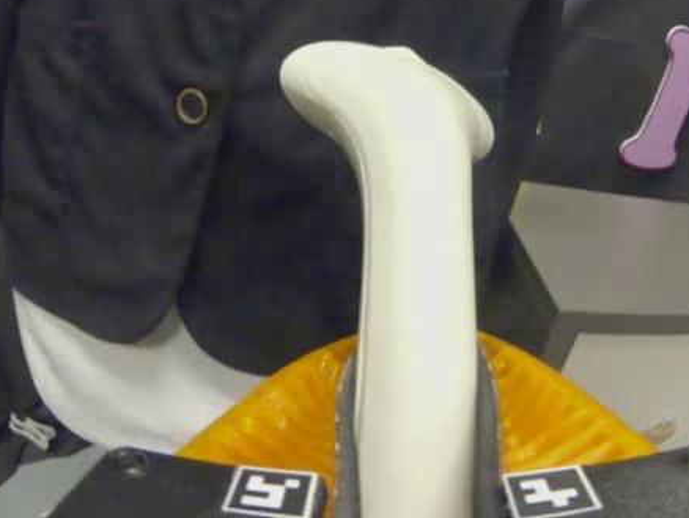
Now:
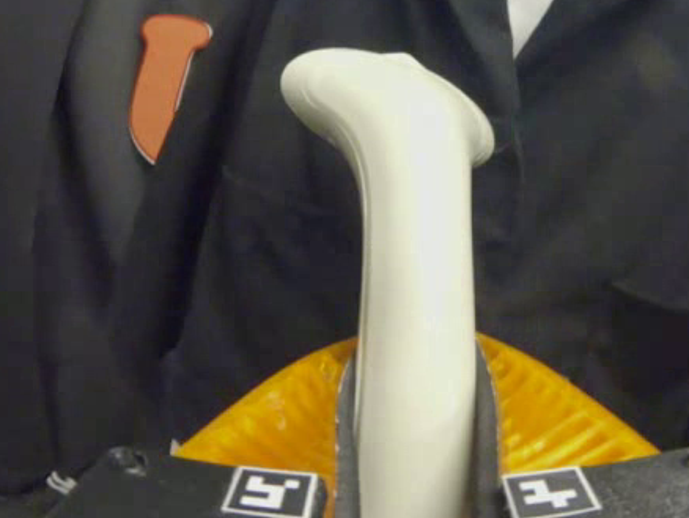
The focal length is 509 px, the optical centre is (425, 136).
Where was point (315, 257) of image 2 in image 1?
[90, 63]
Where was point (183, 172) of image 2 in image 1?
[2, 21]
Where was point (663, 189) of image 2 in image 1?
out of view
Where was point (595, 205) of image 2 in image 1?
out of view
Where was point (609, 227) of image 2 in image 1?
[341, 6]
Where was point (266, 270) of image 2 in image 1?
[56, 82]
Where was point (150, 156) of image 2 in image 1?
hidden
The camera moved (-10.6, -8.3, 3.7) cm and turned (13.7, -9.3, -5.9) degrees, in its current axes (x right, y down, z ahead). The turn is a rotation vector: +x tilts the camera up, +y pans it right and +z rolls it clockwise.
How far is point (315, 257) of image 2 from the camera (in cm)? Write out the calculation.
Match in image 1: (90, 63)
Lens distortion: too large to triangulate
Depth ≈ 27.9 cm
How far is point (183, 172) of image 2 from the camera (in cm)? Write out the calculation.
Match in image 1: (2, 21)
Lens distortion: too large to triangulate
Depth ≈ 29.7 cm
